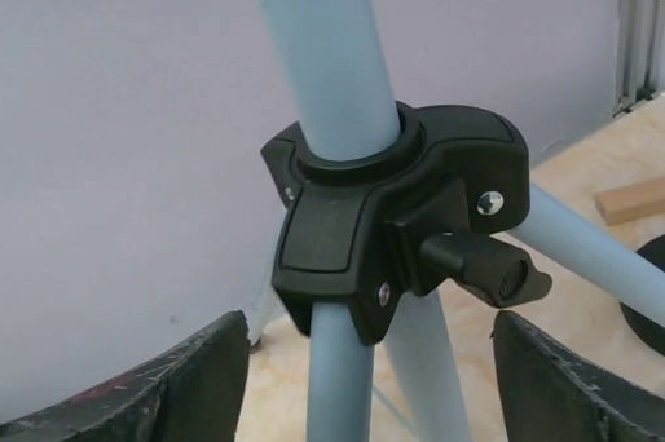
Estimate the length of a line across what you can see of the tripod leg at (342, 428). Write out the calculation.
Real span: about 1.2 cm
Endpoints: (307, 427), (369, 430)
Span in pixels = sqrt((369 - 307)^2 + (430 - 427)^2) = 62 px
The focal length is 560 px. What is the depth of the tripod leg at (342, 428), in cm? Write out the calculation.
Depth = focal length * real span / span in pixels = 560 * 1.2 / 62 = 10.8 cm
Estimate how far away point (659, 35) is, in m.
0.545
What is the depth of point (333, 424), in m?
0.107
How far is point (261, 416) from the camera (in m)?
0.376
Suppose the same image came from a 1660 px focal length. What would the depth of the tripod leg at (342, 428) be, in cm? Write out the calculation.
Depth = focal length * real span / span in pixels = 1660 * 1.2 / 62 = 32.1 cm
